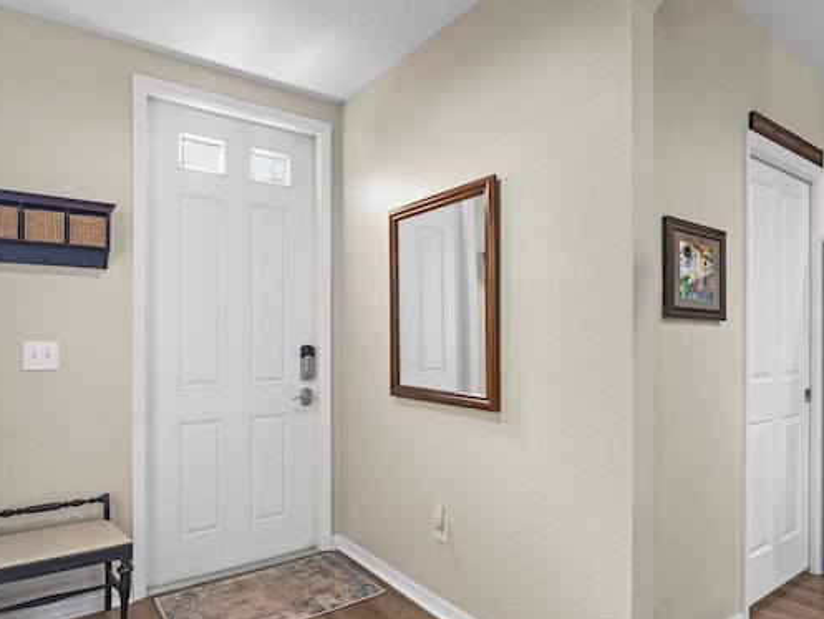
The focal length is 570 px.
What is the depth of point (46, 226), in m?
2.410
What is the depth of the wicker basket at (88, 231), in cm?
250.6
